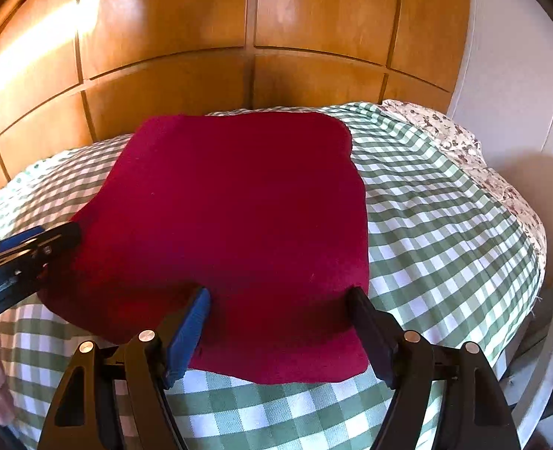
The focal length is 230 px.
**Out of point (323, 203) and point (243, 110), which is closer in?**
point (323, 203)

**Where along the depth axis is point (196, 61), counting from the camera in centimeters? Digits only.**
37.5

**What is the Euclidean distance between point (221, 426) and point (192, 129) in centimeters? Digits only.**
24.1

